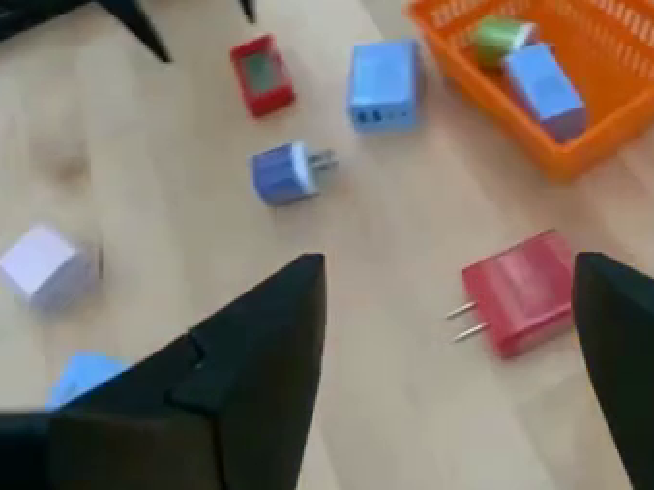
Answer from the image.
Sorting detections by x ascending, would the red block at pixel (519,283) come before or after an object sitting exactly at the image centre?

after

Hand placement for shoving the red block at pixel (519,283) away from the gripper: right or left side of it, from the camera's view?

left

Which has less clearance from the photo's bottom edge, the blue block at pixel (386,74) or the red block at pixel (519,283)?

the red block

